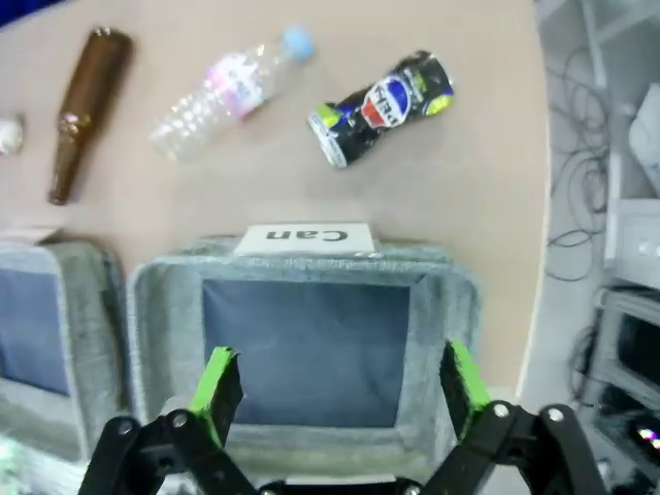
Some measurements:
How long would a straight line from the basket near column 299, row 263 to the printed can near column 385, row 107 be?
15.1 cm
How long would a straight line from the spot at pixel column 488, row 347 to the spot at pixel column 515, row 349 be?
3.5 cm
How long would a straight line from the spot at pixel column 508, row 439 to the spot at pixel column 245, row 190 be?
31.6 cm
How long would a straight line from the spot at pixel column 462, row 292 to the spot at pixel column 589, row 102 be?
134.1 cm
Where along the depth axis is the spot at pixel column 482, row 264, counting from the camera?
35.9 cm
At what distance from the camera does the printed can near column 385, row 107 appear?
30.1 cm
